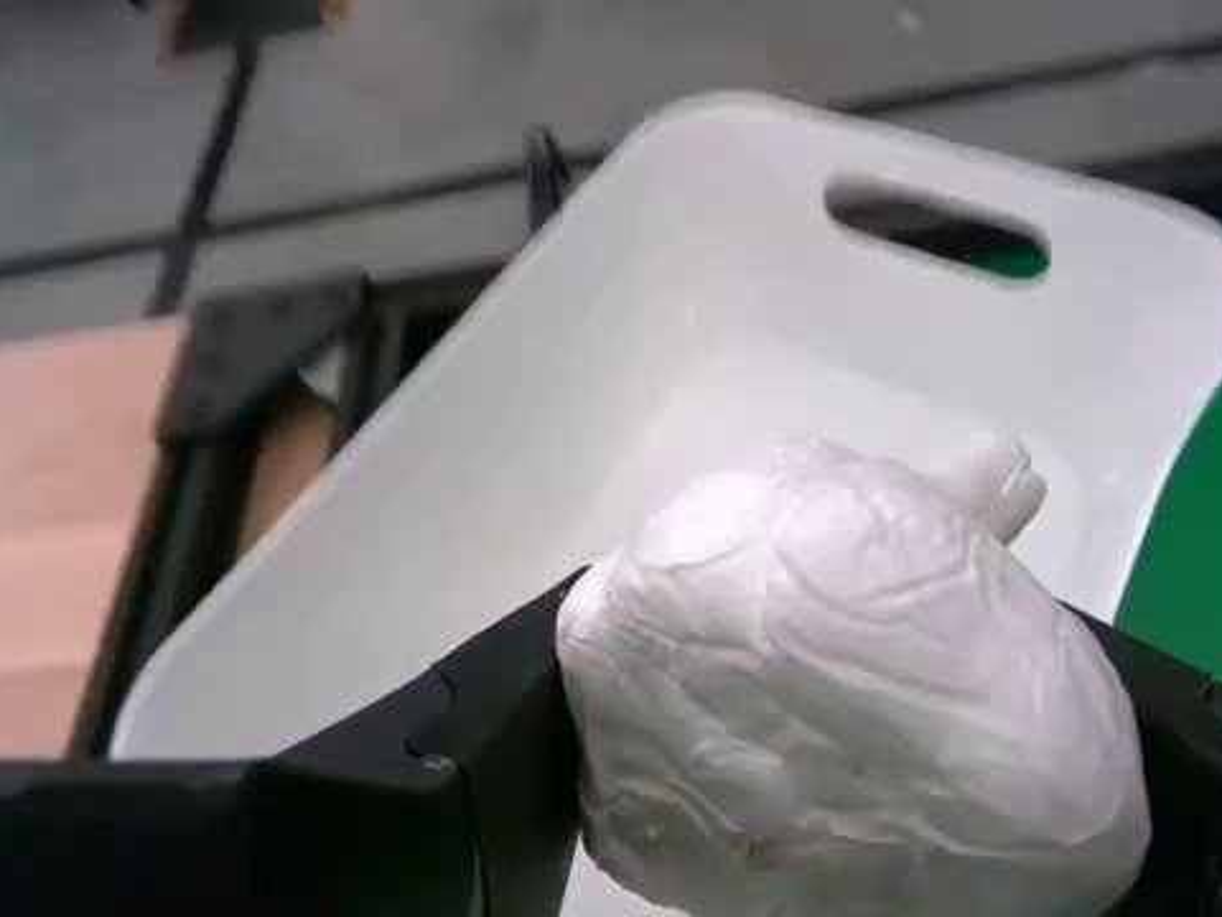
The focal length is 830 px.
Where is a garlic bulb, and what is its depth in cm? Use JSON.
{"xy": [851, 668], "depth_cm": 7.0}
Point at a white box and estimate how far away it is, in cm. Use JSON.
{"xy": [711, 334], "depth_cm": 25.0}
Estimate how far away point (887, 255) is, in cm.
21.3
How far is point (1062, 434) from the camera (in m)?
0.221
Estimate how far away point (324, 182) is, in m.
1.706
